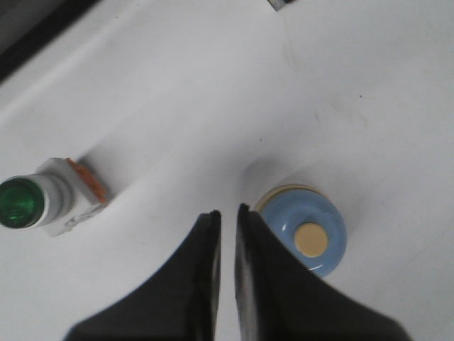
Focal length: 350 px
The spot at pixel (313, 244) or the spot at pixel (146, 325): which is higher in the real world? It's the spot at pixel (146, 325).
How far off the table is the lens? It's 9.8 in up.
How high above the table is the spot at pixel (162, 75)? Its height is 0.0 in.
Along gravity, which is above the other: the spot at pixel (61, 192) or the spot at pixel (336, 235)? It's the spot at pixel (61, 192).
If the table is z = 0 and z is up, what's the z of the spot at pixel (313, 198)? Its height is 0.8 in.
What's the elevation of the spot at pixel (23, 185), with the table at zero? Its height is 3.1 in.
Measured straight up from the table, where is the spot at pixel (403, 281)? It's 0.0 in up.
